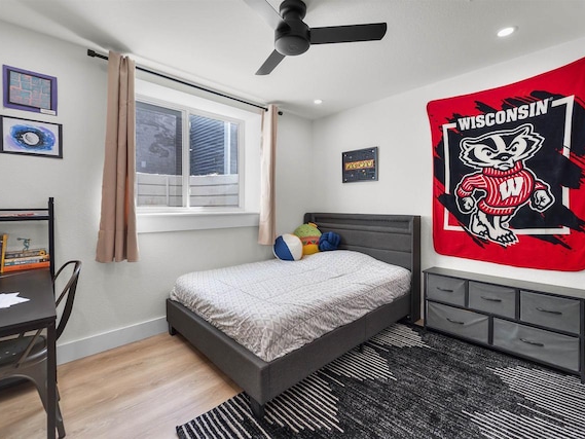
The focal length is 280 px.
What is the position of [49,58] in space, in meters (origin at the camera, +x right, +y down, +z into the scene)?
(-1.85, -1.23, 2.05)

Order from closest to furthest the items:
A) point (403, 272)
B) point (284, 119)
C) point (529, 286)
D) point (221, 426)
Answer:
point (221, 426) < point (529, 286) < point (403, 272) < point (284, 119)

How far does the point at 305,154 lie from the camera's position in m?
4.07

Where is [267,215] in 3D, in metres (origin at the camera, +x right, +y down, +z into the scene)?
(-0.30, -0.05, 3.33)

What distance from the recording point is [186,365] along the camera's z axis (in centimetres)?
214

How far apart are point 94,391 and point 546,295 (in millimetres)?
3248

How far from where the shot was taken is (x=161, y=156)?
292cm

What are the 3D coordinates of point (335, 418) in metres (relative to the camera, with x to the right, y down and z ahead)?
(0.25, 1.16, 1.64)

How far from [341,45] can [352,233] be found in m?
2.05

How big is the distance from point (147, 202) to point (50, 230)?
37.4 inches

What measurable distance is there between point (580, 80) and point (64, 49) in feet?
12.9

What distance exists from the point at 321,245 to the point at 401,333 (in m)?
1.34

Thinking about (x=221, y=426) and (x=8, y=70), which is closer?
(x=221, y=426)

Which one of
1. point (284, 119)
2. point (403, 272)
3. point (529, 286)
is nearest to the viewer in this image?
point (529, 286)

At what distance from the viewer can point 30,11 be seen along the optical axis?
1.78 meters

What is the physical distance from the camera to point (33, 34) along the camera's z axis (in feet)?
6.52

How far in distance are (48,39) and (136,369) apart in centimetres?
259

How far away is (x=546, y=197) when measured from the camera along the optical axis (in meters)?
2.35

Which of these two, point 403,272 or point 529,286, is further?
point 403,272

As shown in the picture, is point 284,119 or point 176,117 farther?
point 284,119

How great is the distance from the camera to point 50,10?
5.83ft

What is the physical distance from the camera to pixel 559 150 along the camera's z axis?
2281 millimetres

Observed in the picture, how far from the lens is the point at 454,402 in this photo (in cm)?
179
